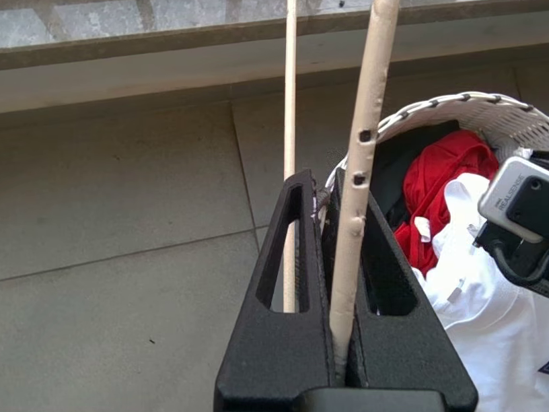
**Which has the lower depth value, point (171, 355) or point (270, 47)? Format: JSON**
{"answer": "point (270, 47)"}

**Can you see whether point (533, 59) or point (541, 30) is farther from the camera? Format: JSON**
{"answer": "point (533, 59)"}

**Straight-line distance, point (533, 59) to point (411, 64), in cm? Format: JSON**
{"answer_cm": 30.3}

**Quick check: how far is point (270, 47) from point (541, 30), in cm? Format: JSON**
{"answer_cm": 48.8}

**Report the depth value at point (411, 64). (in cm) Format: JSON**
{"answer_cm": 75.0}

